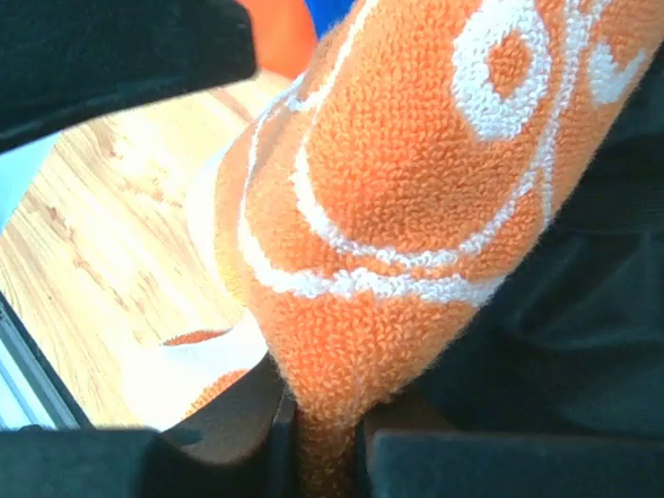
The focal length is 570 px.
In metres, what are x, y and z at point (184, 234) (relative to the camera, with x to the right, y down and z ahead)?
(-0.103, -0.010, 0.402)

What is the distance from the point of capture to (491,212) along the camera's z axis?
88mm

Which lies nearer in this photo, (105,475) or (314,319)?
(105,475)

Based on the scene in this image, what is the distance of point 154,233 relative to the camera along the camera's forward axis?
41.5 centimetres

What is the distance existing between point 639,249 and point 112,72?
0.763 feet

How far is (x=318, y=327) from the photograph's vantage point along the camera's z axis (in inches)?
3.48

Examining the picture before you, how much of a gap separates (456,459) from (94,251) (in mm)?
451

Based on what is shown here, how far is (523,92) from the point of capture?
8.4 cm

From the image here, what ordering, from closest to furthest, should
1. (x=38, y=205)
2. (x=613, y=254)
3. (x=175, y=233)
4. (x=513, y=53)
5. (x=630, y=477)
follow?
(x=630, y=477) < (x=513, y=53) < (x=613, y=254) < (x=175, y=233) < (x=38, y=205)

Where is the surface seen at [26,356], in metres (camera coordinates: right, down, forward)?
(-0.246, 0.087, 0.465)

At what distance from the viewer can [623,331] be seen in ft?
0.84

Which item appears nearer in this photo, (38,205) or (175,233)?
(175,233)

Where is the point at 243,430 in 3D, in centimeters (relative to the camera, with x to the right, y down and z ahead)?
(-1.2, 2.5, 7.7)

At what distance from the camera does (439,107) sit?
0.08 m

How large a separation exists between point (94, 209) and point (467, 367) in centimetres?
32.1

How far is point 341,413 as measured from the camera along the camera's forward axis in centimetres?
8.6

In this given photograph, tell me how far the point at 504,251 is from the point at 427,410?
2.8 centimetres

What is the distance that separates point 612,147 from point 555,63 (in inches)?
7.82

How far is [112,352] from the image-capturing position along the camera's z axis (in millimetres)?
421

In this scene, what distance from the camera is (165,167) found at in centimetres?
41.6

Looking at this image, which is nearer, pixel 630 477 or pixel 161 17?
pixel 630 477

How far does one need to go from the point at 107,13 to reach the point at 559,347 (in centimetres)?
24.7

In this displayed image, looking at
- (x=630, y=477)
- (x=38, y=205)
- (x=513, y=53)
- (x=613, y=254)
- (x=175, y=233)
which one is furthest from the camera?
(x=38, y=205)
